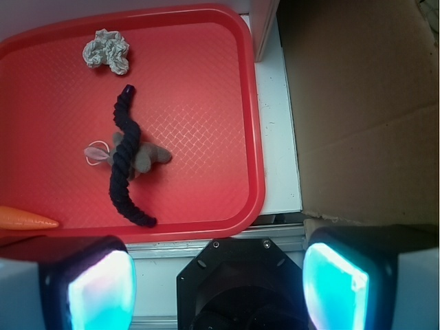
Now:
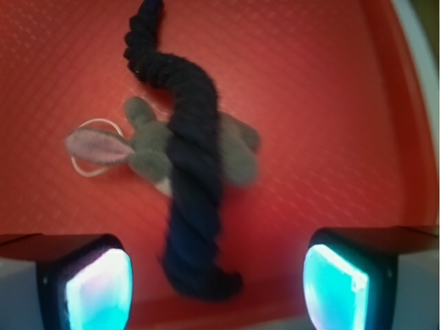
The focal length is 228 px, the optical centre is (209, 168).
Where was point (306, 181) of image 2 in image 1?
[193, 178]
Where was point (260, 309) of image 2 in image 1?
[161, 234]
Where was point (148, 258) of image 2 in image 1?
[115, 206]
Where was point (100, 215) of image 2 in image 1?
[96, 184]
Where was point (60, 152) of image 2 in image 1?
[81, 154]
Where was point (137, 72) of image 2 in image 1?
[116, 123]
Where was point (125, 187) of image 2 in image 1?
[108, 172]
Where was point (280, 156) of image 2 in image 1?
[181, 164]
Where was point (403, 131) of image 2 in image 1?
[248, 157]
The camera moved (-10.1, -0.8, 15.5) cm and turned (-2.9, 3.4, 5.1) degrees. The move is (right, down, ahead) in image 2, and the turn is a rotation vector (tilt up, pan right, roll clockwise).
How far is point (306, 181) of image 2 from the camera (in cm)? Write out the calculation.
Same point in image 1: (193, 178)
Lens distortion: small
Without the rotation = (193, 178) rotated by (2.9, -3.4, -5.1) degrees = (180, 168)
Parallax in x = 180 - 306 = -126 px
Pixels from centre = 180 - 209 = -29 px
Depth = (focal length * move right - pixels from centre * move ahead) / parallax = (228 * (-10.1) - (-29) * 15.5) / (-126) = (-2302.8 - (-449.5)) / (-126) = -1853.3 / (-126) = 14.7 cm
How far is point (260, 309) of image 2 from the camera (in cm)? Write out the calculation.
Same point in image 1: (161, 234)
Lens distortion: too large to triangulate
Depth ~ 12.9 cm
